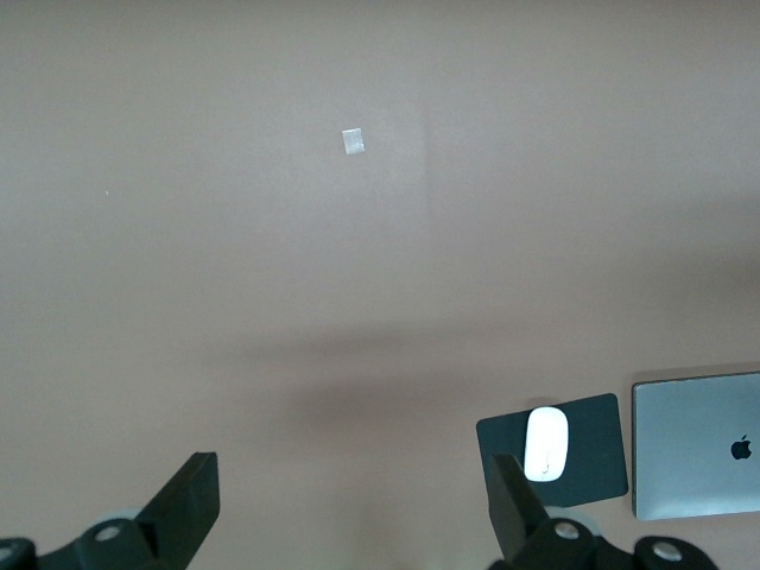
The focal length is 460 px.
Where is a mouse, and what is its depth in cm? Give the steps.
Position in the image: (545, 443)
Edges: (543, 480), (550, 406)
Apparent size = √((550 − 543)² + (480 − 406)²) = 74 px
Physical size ≈ 11.0 cm
Depth = focal length × physical size ÷ apparent size = 460 × 11.0 ÷ 74 = 68.4 cm
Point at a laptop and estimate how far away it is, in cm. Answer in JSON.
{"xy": [701, 445], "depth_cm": 66.6}
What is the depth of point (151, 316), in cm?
62.3
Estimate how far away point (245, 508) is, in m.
0.669
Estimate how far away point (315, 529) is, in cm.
67.7
